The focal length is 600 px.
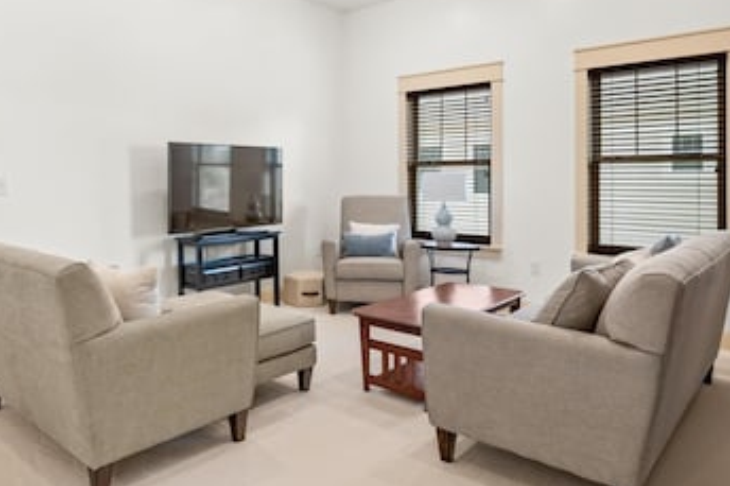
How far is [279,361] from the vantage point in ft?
10.5

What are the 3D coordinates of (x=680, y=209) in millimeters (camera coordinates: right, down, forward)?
(2302, -285, 4757)

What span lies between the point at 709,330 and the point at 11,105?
4.06 m

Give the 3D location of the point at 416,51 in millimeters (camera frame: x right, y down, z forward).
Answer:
(481, -1882, 5758)

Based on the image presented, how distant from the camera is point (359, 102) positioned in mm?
6229

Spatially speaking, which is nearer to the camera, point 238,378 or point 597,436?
point 597,436

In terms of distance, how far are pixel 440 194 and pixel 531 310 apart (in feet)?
8.57

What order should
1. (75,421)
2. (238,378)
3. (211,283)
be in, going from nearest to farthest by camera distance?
(75,421) → (238,378) → (211,283)

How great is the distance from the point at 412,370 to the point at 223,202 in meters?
2.10

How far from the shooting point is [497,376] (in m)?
2.45

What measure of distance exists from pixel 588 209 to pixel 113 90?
3.81 meters

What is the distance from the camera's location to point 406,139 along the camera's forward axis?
235 inches

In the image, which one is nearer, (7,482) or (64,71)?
(7,482)

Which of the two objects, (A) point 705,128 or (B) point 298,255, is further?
(B) point 298,255

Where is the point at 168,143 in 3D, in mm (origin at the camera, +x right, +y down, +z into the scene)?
(-1524, -773, 4377)

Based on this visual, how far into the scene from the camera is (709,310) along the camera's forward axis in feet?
9.43

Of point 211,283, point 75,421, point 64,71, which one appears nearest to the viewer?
point 75,421

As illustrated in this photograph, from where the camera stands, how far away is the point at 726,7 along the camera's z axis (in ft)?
14.1

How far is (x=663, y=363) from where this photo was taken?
2.17 m

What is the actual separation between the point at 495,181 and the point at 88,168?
11.2ft

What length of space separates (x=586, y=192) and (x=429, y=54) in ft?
6.31

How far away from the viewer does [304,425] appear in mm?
2974

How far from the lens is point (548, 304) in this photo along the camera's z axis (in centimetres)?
244
